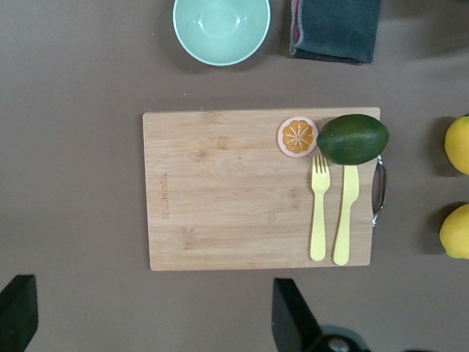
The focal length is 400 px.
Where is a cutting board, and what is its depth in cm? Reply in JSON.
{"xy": [228, 191], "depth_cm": 57.4}
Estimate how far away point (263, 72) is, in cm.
55.5
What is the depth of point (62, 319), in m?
0.630
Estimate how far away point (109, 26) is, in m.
0.547
